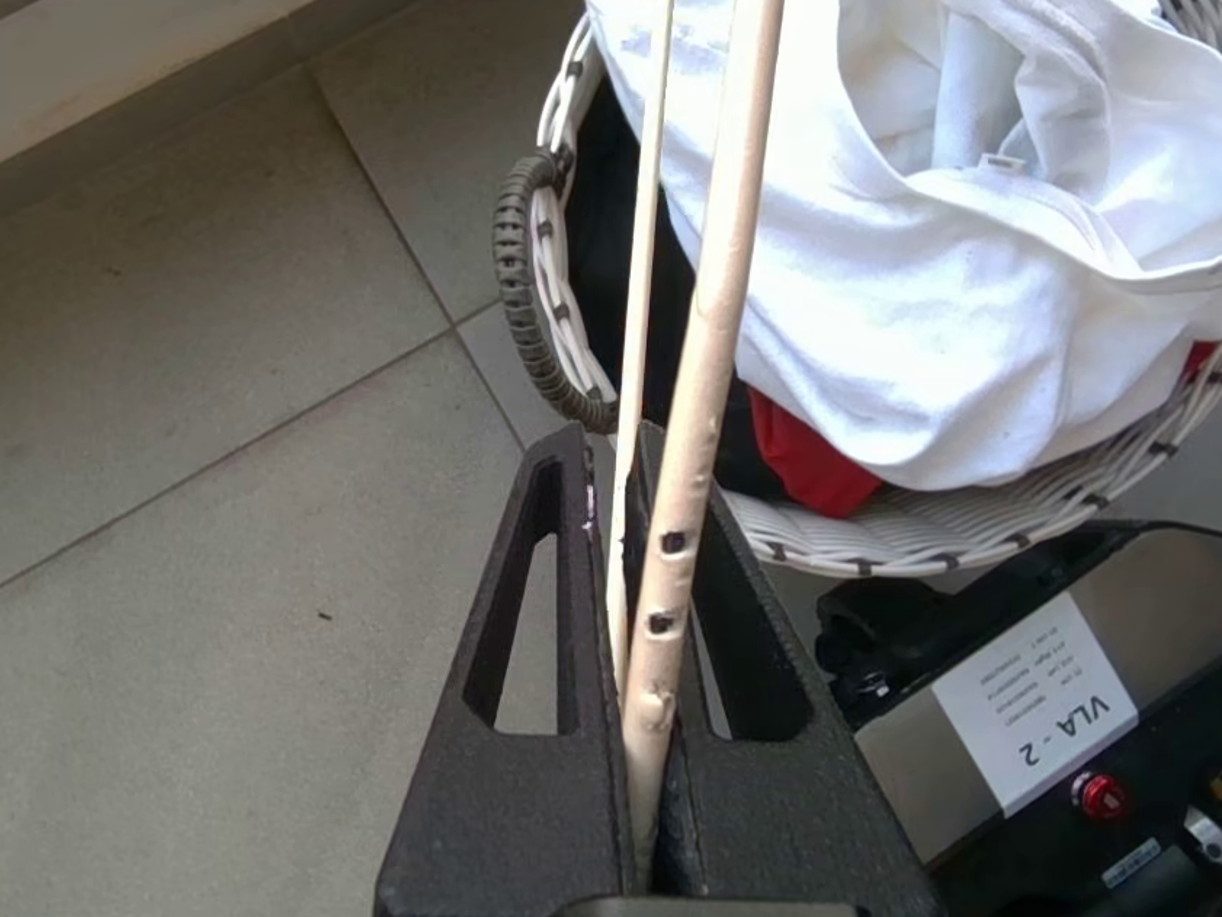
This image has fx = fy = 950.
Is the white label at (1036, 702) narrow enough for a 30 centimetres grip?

Yes

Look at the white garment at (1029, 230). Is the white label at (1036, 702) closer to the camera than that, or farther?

farther

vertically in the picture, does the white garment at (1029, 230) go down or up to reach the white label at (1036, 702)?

down

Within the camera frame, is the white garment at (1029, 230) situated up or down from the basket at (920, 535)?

up

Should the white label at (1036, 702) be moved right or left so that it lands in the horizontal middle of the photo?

left

